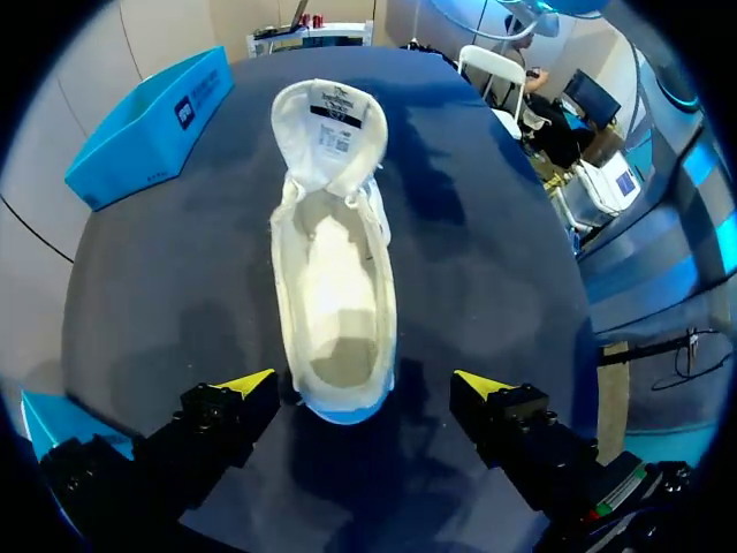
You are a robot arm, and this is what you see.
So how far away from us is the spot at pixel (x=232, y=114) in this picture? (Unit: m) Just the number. 0.351
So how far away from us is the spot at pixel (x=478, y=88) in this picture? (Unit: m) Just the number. 1.249
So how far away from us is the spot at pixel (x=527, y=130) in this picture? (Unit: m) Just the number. 1.379
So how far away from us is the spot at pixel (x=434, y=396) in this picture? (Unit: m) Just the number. 0.215
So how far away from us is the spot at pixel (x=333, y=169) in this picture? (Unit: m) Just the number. 0.161
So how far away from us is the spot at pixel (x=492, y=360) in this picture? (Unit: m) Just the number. 0.230
